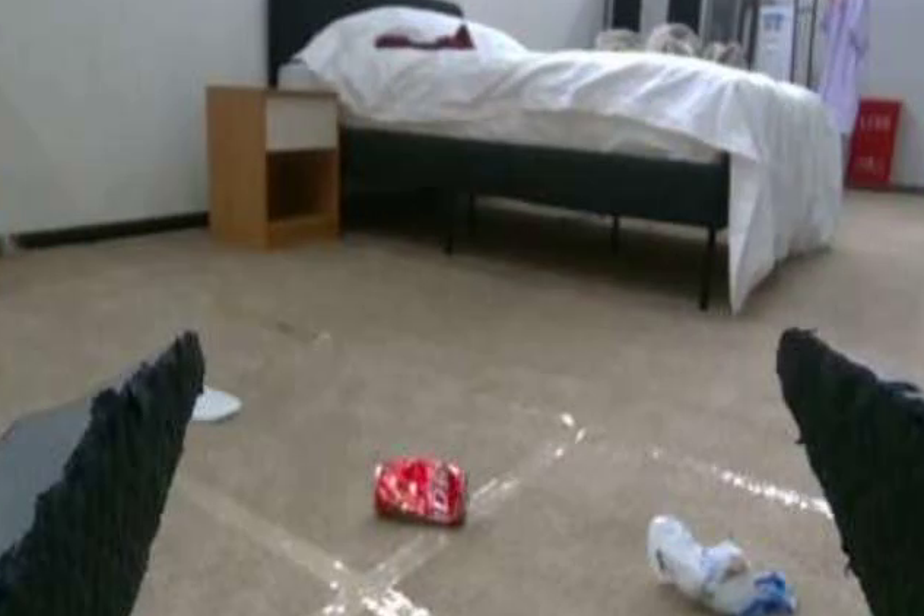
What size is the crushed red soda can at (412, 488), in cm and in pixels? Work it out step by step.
True size: about 13.2 cm
Edges: (375, 484), (466, 495)
Apparent size = sqrt((466 - 375)^2 + (495 - 484)^2) = 92 px
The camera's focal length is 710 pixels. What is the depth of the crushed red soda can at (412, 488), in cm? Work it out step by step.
Distance from the camera = focal length * true size / apparent size = 710 * 13.2 / 92 = 101.9 cm
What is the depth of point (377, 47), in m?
2.89
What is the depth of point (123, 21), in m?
2.61
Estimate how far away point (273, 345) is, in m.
1.68
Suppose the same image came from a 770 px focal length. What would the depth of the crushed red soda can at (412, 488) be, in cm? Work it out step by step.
Distance from the camera = focal length * true size / apparent size = 770 * 13.2 / 92 = 110.5 cm
